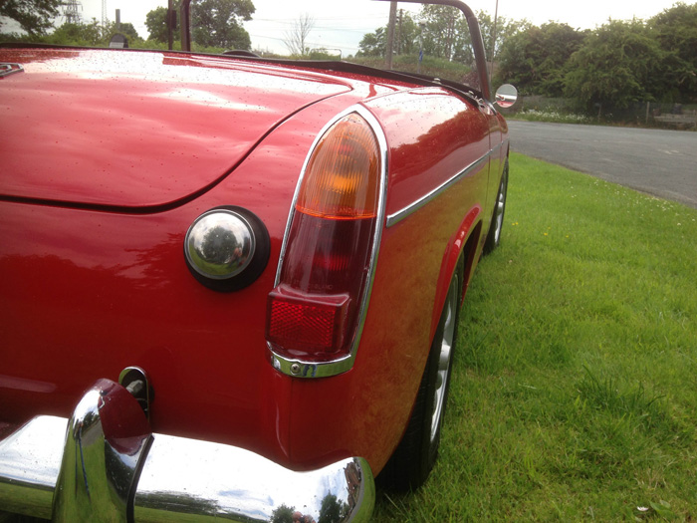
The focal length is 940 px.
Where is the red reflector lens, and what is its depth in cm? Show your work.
Pixel: (306, 323)
Opposite edges: (267, 320), (343, 326)
Size in the image = √((343 - 267)² + (326 - 320)²) = 76 px
Real size ≈ 8.0 cm
Depth = focal length × real size / size in the image = 940 × 8.0 / 76 = 98.9 cm
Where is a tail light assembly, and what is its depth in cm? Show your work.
Pixel: (330, 249)
Opposite edges: (302, 377), (359, 106)
Size in the image = √((359 - 302)² + (377 - 106)²) = 277 px
Real size ≈ 29.6 cm
Depth = focal length × real size / size in the image = 940 × 29.6 / 277 = 100.4 cm
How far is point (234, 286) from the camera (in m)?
1.004
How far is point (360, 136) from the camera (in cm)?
104.5
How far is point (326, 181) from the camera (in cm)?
101.5
